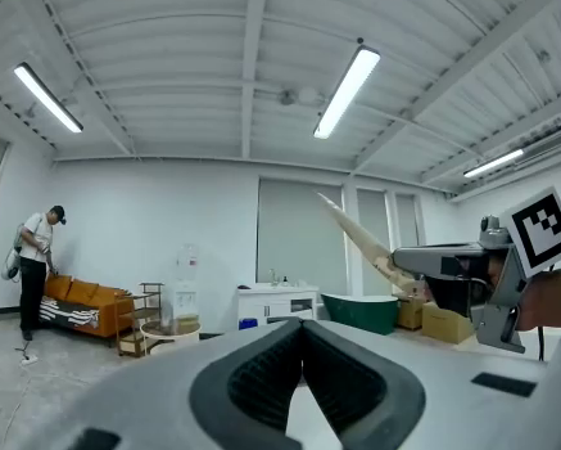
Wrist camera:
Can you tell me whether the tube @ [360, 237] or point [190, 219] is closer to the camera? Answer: tube @ [360, 237]
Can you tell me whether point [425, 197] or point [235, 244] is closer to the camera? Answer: point [235, 244]
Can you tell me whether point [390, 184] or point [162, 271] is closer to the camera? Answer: point [162, 271]
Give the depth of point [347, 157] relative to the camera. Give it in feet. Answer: 10.8
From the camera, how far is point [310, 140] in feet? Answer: 9.4
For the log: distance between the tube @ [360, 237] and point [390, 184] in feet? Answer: 14.1
